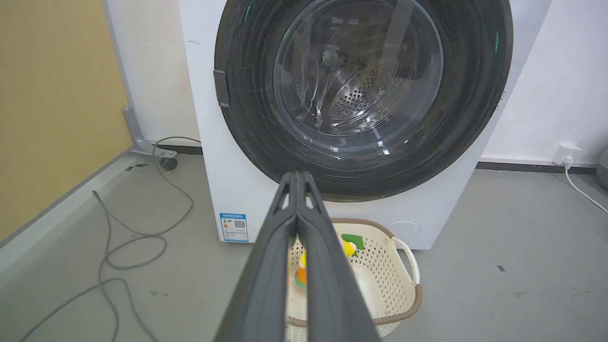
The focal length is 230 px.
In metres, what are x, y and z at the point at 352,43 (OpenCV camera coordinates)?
(0.093, -0.228, 0.427)

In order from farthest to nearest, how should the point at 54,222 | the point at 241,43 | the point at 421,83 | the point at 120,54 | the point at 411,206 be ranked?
the point at 120,54
the point at 54,222
the point at 411,206
the point at 421,83
the point at 241,43

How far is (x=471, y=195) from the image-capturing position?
94.4 centimetres

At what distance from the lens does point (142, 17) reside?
826 millimetres

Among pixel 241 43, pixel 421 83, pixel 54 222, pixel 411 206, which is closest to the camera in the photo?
pixel 241 43

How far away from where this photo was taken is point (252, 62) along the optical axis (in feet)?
1.285

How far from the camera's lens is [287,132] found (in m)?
0.487

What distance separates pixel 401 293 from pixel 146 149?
44.49 inches

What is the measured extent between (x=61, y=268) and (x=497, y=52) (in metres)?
1.110

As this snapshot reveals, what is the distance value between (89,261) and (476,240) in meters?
1.181

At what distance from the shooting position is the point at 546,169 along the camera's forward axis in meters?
1.104

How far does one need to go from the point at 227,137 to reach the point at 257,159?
0.080 m

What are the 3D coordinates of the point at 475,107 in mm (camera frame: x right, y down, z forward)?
(310, -105, 406)

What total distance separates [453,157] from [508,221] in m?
0.625

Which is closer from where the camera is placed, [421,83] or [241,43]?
[241,43]

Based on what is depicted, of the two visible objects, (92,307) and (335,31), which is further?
(92,307)

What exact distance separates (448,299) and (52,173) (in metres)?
1.205

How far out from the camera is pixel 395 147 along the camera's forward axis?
494 millimetres

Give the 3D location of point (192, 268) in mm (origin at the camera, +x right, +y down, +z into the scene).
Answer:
(-301, 282, 632)

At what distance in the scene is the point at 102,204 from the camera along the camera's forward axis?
79.2 centimetres

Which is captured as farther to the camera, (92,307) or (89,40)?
(89,40)

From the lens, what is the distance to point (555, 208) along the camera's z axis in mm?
888

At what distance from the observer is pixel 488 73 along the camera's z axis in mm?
372
